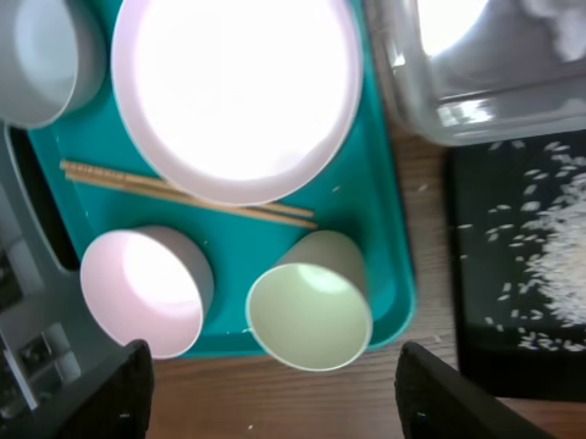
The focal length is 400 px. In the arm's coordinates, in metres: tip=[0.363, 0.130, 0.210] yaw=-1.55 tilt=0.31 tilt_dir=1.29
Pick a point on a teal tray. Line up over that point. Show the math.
Teal tray: pixel (353, 199)
Going straight down, the gripper lands at: (359, 173)
Error right in the picture ≈ -0.002 m
Error up in the picture ≈ -0.020 m
Picture right, in the arm's axes = (cos(yaw), sin(yaw)) = (cos(-1.55), sin(-1.55)) = (0.021, -1.000)
Picture up, in the arm's axes = (-sin(yaw), cos(yaw)) = (1.000, 0.021)
Move = error right · picture right + error up · picture up = -0.002 · (0.021, -1.000) + (-0.020) · (1.000, 0.021) = (-0.020, 0.002) m
Target = tip + move = (0.363, 0.130) + (-0.020, 0.002) = (0.343, 0.132) m
Distance to move = √((-0.020)² + 0.002²) = 0.02010 m
Lined up before the move (within 0.02 m)? 0.02010 ≥ 0.02, so no
